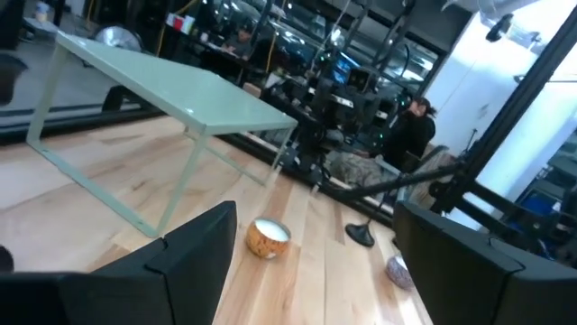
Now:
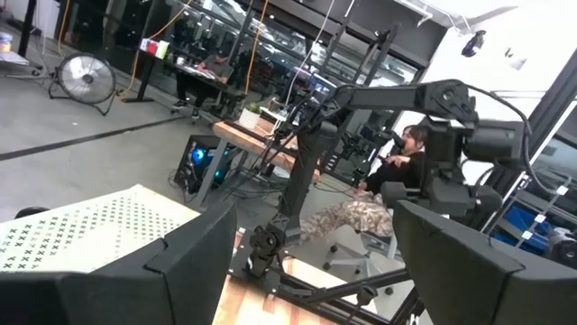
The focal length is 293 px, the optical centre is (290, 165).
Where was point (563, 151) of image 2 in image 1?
out of view
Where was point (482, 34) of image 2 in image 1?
[509, 18]
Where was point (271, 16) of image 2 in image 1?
out of view
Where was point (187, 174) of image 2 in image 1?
hidden
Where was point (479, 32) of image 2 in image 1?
[506, 16]
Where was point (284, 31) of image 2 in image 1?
[306, 12]
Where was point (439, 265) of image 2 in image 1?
on the gripper
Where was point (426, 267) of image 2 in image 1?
on the gripper
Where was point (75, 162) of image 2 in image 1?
hidden
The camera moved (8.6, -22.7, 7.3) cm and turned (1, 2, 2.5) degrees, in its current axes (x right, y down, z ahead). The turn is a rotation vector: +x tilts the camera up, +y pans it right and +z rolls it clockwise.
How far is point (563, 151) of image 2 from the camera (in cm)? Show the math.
In image 1: out of view, so can't triangulate
Depth ≈ 353.1 cm
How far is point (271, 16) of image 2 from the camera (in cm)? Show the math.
In image 1: out of view, so can't triangulate
Depth ≈ 438.2 cm
